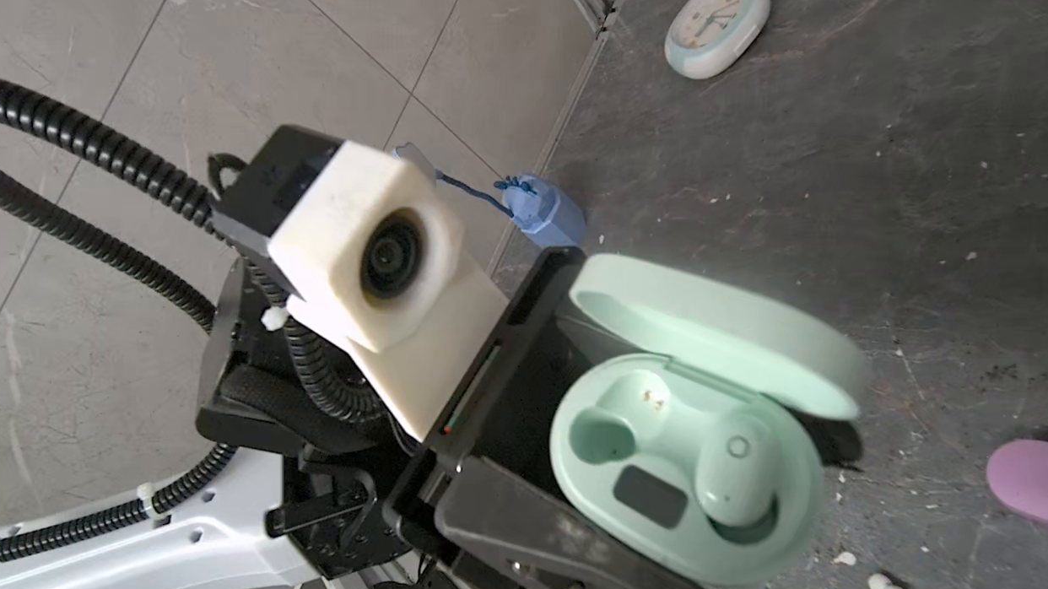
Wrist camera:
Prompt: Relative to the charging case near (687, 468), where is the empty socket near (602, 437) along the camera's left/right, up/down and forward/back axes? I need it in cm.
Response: left 1.5 centimetres, up 0.4 centimetres, forward 1.4 centimetres

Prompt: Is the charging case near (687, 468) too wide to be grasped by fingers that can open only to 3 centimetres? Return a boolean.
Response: true

